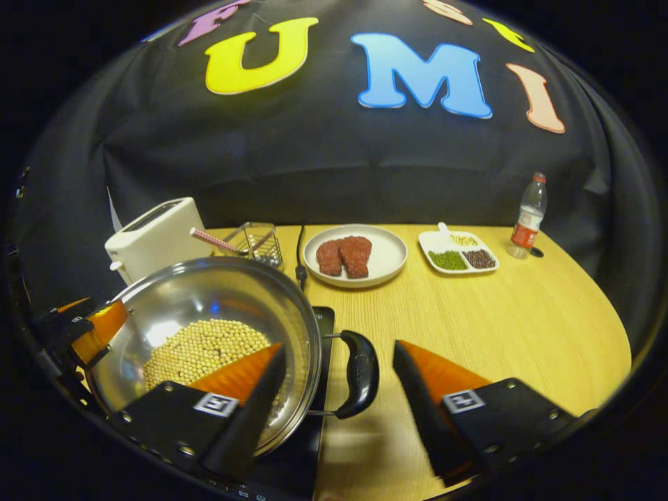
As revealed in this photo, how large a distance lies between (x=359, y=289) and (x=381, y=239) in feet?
0.57

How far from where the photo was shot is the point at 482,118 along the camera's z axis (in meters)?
0.38

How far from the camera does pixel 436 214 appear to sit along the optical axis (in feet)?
1.82

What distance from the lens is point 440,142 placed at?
1.476 ft

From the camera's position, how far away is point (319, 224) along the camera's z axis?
2.015 feet

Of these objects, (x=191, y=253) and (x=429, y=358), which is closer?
(x=429, y=358)

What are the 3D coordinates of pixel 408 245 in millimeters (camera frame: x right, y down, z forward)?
(170, -12, 486)

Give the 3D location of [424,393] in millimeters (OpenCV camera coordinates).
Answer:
(41, 74, 76)

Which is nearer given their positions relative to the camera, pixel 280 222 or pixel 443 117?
pixel 443 117

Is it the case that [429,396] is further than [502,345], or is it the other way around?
[502,345]

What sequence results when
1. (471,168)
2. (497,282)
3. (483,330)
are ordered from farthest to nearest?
1. (471,168)
2. (497,282)
3. (483,330)

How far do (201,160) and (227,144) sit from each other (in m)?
0.10

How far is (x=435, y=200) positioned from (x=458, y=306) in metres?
0.34

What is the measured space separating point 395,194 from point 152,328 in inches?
23.45

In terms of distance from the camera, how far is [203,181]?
0.55 meters

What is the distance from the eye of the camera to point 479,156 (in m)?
0.45

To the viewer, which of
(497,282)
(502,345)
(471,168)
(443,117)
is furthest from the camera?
(471,168)

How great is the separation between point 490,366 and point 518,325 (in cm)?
10.8

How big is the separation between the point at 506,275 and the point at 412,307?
23.7 cm

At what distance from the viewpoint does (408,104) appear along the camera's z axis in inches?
16.02

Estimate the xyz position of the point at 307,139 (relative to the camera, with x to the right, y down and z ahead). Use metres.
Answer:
(-0.064, -0.309, 0.484)

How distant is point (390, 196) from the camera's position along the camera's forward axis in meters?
0.55

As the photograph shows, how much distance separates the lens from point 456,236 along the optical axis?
481mm
